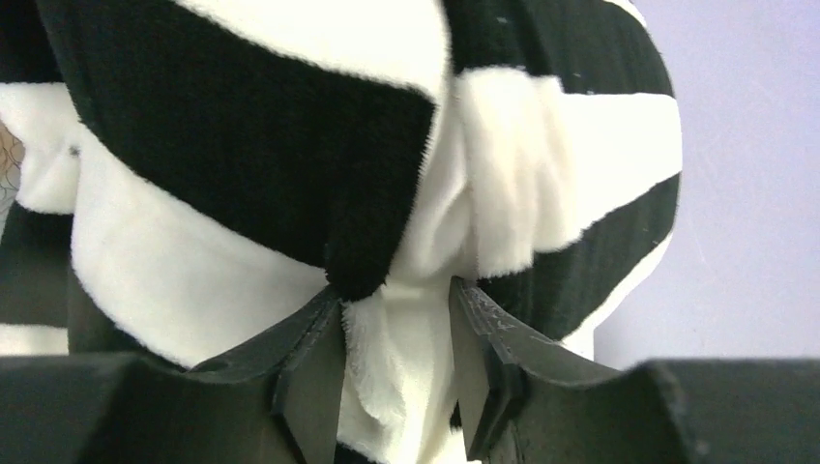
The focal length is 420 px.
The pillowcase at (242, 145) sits 72 mm from the gripper's fingertips.
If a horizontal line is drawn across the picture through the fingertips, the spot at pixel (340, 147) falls above it.
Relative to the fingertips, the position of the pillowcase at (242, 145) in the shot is higher.
